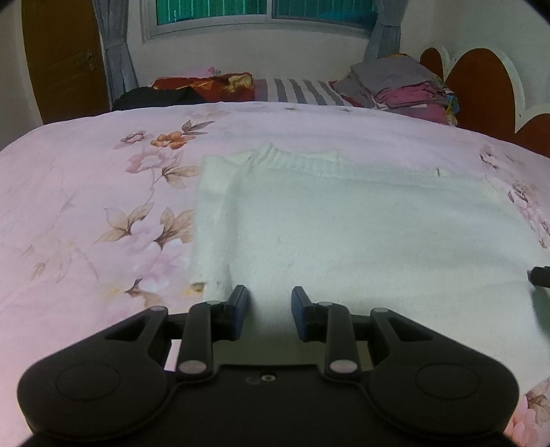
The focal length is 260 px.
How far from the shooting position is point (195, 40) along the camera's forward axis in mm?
1309

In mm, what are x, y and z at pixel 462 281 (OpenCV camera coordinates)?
(164, 42, 166)

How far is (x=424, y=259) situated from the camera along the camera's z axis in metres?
0.18

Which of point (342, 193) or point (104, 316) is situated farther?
point (342, 193)

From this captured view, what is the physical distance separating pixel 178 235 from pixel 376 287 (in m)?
0.16

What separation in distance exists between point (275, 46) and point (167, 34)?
75.4 cm

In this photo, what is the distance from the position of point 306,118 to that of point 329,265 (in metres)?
0.27

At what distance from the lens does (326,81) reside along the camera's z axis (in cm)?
155.8

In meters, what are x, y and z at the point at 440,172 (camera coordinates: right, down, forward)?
(0.230, -0.079, 0.278)

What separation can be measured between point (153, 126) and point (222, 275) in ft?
0.96

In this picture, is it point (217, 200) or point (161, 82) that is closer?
point (217, 200)

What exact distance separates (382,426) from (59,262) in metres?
0.25

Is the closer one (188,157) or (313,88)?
(188,157)

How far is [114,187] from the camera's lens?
239 mm

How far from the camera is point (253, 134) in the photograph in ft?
1.03

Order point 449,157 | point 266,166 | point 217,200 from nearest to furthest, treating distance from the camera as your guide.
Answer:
point 217,200
point 266,166
point 449,157

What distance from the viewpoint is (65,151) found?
11.81 inches

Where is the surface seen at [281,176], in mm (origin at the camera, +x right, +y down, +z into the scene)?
(12, -55, 250)

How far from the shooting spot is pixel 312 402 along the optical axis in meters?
0.05

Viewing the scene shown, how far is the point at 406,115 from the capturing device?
41.13 inches

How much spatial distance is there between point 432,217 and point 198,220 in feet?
0.73

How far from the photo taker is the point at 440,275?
6.76 inches

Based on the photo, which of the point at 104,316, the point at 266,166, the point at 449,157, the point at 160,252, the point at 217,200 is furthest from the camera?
the point at 449,157
